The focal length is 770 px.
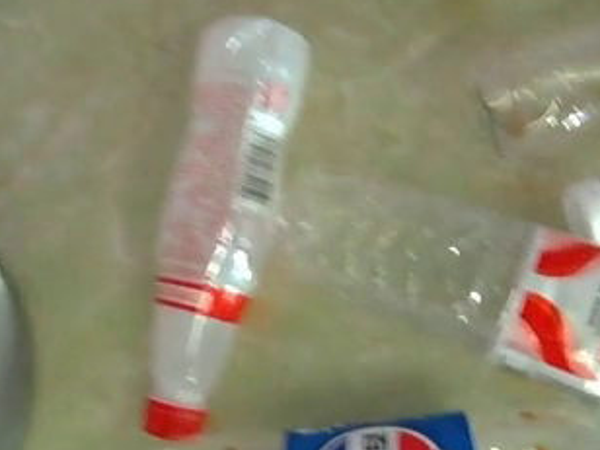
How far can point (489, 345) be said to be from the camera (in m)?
0.323

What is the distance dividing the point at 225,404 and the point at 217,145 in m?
0.129

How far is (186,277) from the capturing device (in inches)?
13.84

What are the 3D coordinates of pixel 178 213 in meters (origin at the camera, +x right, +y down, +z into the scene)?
(-0.058, -0.006, 0.359)

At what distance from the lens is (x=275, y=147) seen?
1.206 ft

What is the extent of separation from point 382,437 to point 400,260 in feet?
0.240

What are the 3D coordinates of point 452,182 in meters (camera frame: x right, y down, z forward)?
(0.076, -0.021, 0.398)

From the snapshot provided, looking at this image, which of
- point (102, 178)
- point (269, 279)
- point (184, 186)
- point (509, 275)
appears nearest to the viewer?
point (509, 275)

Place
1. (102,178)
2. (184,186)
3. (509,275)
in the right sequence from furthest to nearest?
(102,178), (184,186), (509,275)

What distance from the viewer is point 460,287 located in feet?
1.054

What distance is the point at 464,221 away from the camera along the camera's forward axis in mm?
335

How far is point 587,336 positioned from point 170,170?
22.6 centimetres

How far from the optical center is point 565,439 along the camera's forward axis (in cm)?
30.7

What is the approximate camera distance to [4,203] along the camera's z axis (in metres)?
0.428

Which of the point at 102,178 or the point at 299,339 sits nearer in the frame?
the point at 299,339

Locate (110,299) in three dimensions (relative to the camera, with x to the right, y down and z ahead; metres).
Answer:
(-0.102, 0.040, 0.403)

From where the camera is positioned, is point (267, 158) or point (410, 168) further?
point (410, 168)

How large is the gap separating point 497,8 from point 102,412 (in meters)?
0.298

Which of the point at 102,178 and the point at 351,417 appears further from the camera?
the point at 102,178

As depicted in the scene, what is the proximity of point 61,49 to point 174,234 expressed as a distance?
169mm

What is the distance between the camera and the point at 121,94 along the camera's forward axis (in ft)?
1.438

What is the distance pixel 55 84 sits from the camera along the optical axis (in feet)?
1.464

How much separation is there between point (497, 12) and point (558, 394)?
0.204 metres
